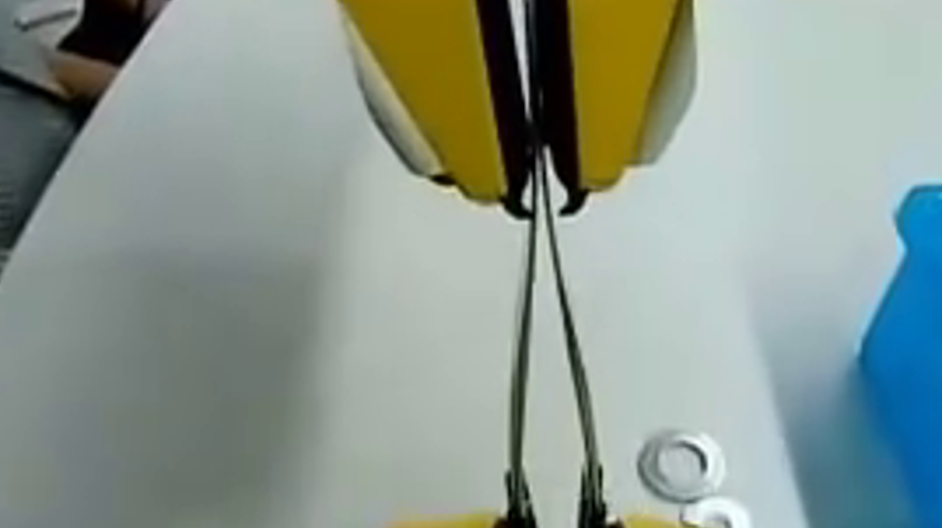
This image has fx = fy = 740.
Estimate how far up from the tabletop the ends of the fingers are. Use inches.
0.9 inches
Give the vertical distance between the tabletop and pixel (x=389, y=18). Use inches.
4.8 inches
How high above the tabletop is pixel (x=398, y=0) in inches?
4.9 inches
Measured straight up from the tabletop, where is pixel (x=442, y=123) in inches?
4.5 inches
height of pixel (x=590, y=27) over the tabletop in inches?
4.8 inches
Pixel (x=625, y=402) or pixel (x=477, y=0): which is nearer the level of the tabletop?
pixel (x=625, y=402)
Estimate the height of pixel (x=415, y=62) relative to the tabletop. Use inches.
4.7 inches
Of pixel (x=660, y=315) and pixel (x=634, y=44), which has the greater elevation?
pixel (x=634, y=44)
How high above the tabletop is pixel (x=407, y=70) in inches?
4.7 inches
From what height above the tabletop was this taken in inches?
6.0 inches
